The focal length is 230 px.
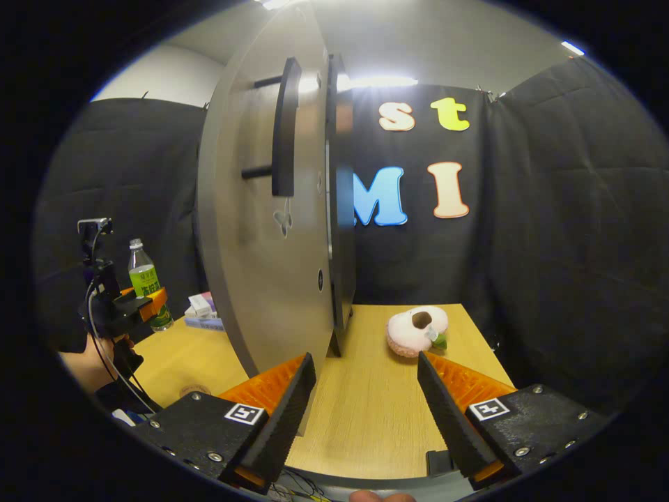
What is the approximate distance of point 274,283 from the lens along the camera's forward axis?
0.219 metres

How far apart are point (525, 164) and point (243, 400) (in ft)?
3.541

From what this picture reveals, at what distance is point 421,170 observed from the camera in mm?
909

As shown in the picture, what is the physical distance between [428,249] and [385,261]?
196 millimetres

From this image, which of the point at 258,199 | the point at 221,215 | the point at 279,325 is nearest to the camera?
the point at 221,215

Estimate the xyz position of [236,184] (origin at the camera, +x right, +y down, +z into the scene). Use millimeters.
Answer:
(-74, -55, 148)

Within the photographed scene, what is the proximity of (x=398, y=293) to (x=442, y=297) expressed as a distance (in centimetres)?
19.9

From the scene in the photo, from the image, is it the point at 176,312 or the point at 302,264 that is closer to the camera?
the point at 302,264

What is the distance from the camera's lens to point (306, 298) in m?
0.321

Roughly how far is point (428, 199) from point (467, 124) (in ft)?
1.908

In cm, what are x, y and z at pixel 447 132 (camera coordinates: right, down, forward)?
(54.3, -69.0, 87.2)

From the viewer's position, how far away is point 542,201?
0.528 meters

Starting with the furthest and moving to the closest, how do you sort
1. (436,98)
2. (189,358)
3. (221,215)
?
(436,98), (189,358), (221,215)

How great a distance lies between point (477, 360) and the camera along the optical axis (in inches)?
17.09

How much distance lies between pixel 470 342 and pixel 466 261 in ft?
1.494

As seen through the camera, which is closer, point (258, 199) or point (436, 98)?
point (258, 199)

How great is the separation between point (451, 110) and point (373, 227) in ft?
2.919

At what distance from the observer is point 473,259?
0.840m

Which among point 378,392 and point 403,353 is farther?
point 403,353

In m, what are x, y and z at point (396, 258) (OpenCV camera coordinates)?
(0.263, 0.035, 0.927)

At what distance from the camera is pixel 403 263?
3.020 feet

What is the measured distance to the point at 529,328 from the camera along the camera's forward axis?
54.6 centimetres

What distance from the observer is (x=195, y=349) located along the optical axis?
1.765 feet
